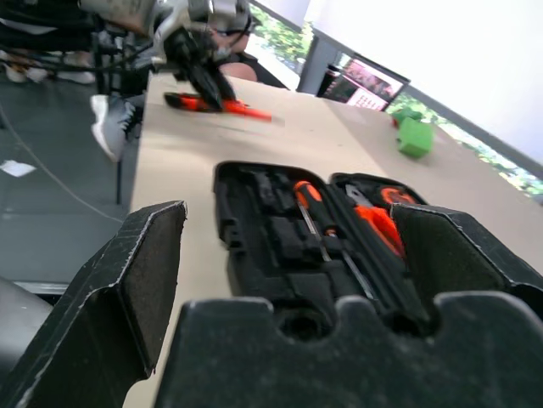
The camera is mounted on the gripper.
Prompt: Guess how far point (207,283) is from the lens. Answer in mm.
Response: Around 269 mm

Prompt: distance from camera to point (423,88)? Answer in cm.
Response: Around 99.3 cm

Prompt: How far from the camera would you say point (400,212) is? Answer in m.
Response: Around 0.097 m

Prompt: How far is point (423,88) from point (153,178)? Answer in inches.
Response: Around 36.1 in

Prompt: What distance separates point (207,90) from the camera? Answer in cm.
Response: Around 45.0 cm

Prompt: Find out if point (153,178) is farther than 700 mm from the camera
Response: Nope

